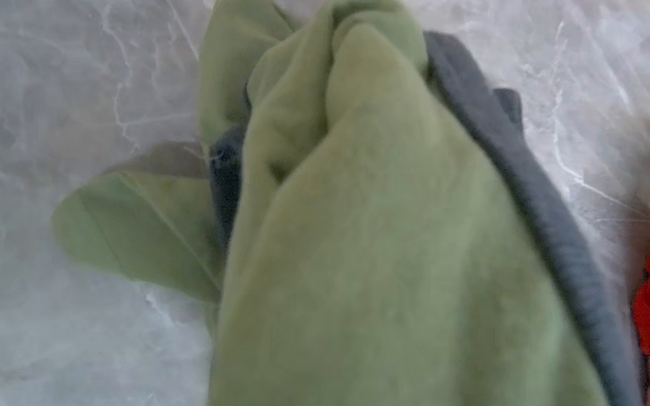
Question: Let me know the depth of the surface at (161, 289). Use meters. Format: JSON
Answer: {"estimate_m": 0.182}

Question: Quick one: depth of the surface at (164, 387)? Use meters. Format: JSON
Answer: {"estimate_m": 0.177}

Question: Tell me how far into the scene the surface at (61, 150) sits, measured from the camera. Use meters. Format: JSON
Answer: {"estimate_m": 0.181}

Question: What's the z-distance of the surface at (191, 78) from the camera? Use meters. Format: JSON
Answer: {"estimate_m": 0.198}

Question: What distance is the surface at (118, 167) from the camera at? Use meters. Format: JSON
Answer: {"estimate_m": 0.185}

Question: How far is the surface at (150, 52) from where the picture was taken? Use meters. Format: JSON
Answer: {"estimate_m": 0.196}

